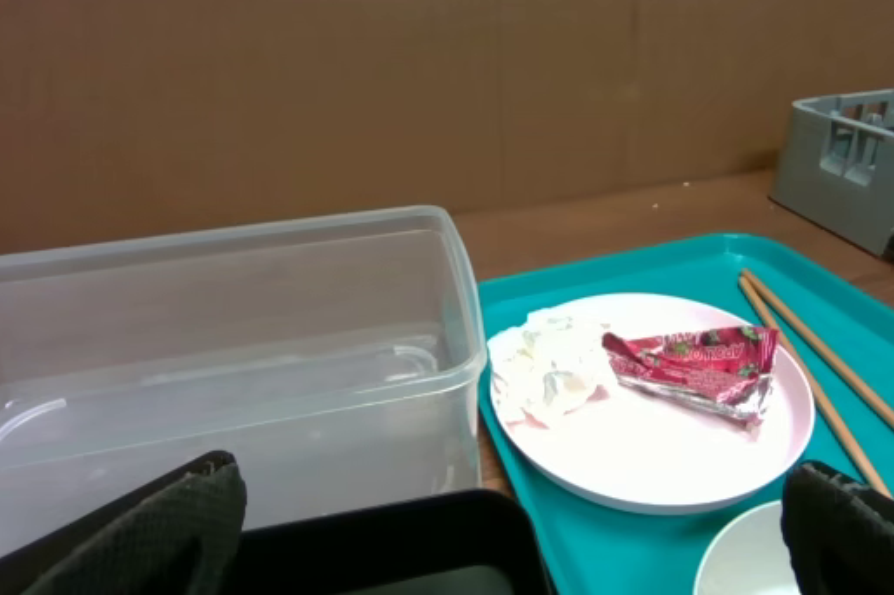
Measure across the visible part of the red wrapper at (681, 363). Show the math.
Physical span ≈ 9.2 cm
Edges: (609, 353), (769, 377)
Span in the image = sqrt((769 - 609)^2 + (377 - 353)^2) = 162 px
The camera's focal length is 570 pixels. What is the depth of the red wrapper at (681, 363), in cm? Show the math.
Distance = focal length * physical span / span in the image = 570 * 9.2 / 162 = 32.4 cm
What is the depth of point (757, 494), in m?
0.286
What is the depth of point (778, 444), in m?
0.303
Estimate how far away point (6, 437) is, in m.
0.334
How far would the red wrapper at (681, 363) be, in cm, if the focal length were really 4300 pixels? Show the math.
Distance = focal length * physical span / span in the image = 4300 * 9.2 / 162 = 244.2 cm
